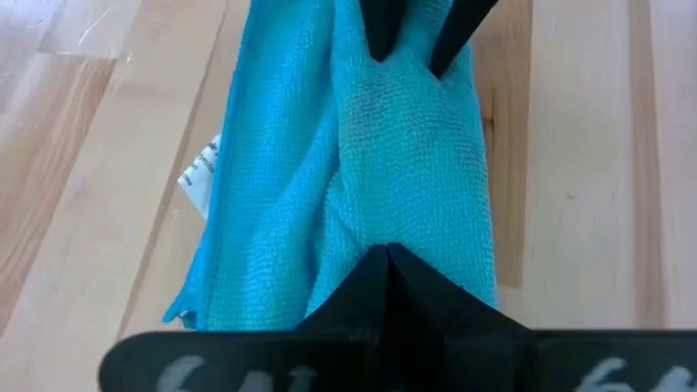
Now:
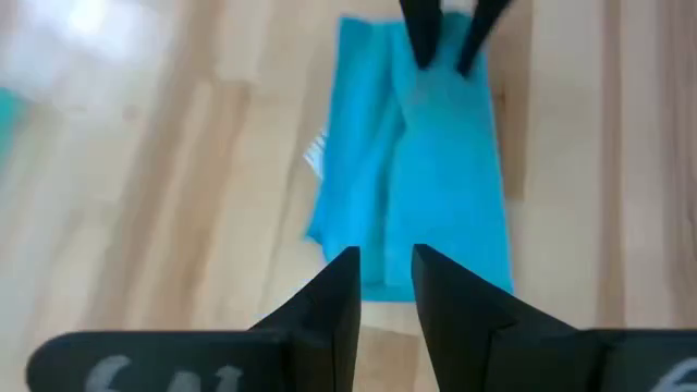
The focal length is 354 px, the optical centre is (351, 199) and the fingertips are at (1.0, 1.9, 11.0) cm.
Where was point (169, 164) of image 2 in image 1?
out of view
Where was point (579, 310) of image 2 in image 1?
out of view
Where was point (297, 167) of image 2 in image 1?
[171, 201]
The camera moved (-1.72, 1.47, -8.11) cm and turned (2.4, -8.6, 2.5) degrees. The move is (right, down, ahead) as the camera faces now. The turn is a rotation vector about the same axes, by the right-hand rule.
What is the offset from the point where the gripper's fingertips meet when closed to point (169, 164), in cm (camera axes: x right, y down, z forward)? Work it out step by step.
In image 1: out of view, so can't triangulate
Depth by eye ≈ 25.0 cm
Right of the camera = (x - centre x) * depth / focal length = (169 - 351) * 25.0 / 354 = -12.9 cm
Down from the camera = (y - centre y) * depth / focal length = (164 - 199) * 25.0 / 354 = -2.5 cm
From the fingertips = (right, down, depth) - fingertips = (-12.9, -2.5, 25.0) - (1.0, 1.9, 11.0) = (-13.9, -4.4, 14.0) cm
If I closed now, would that point be between the fingertips? no
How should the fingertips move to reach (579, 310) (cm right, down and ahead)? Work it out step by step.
In image 1: out of view, so can't triangulate
Depth by eye ≈ 16.7 cm
Right of the camera ≈ 10.9 cm
Down from the camera ≈ 5.3 cm
From the fingertips = (right, down, depth) - fingertips = (10.9, 5.3, 16.7) - (1.0, 1.9, 11.0) = (9.9, 3.4, 5.7) cm
If I closed now, would that point be between the fingertips? no
